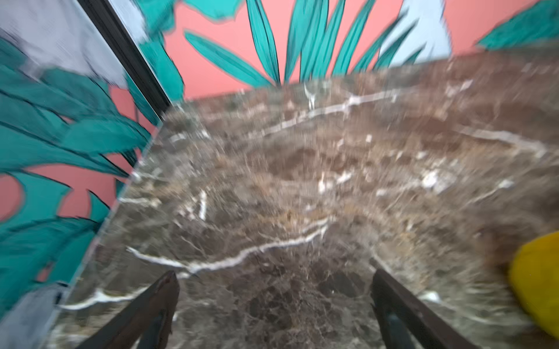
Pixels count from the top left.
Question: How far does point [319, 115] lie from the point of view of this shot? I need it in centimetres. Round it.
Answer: Somewhere near 31 cm.

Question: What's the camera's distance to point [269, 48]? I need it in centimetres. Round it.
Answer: It's roughly 38 cm from the lens.

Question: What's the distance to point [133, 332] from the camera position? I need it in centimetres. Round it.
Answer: The camera is 6 cm from point [133, 332].

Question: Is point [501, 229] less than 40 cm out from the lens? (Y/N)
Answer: Y

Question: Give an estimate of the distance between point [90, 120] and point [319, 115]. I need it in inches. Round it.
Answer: Looks like 14 in.

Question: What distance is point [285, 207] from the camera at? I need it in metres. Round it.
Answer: It's about 0.23 m away.

